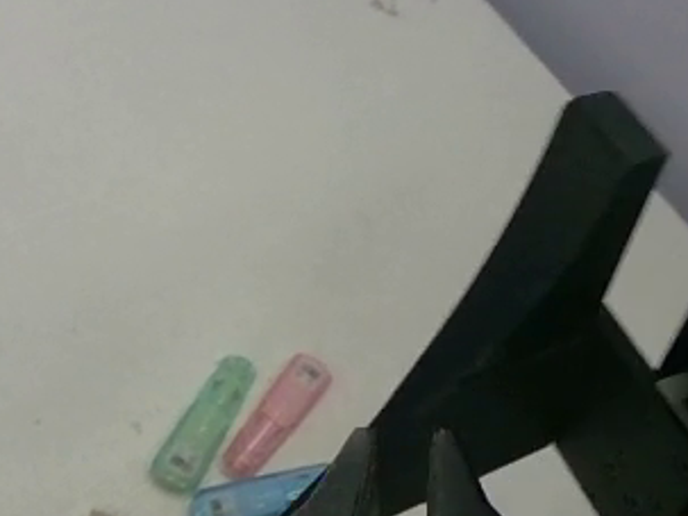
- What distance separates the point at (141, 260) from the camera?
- 54.4 cm
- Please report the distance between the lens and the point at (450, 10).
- 75.1 cm
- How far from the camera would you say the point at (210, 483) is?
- 48.4 cm
